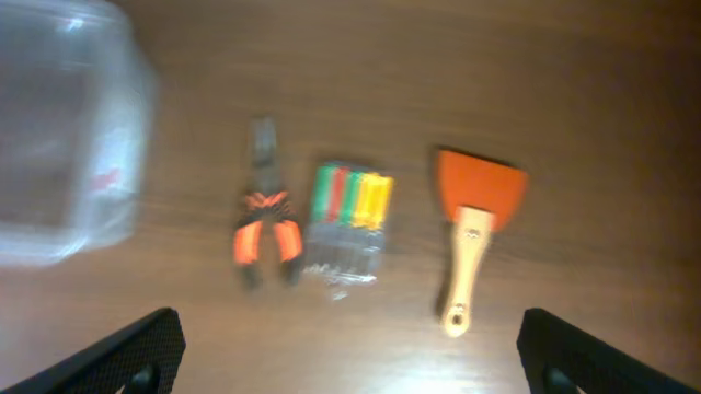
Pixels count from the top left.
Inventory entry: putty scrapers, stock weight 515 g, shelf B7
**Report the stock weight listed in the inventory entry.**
515 g

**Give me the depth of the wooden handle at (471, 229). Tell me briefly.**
Approximately 36.2 cm.

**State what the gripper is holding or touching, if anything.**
The gripper isn't holding or touching anything.

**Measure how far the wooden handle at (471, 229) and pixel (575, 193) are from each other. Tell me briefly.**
Approximately 14.2 cm.

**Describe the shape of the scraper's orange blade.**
It is a flat wedge that widens away from the handle.

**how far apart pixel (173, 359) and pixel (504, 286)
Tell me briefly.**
Around 36.0 cm, point to point.

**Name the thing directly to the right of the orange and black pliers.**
the clear packet with colored strips

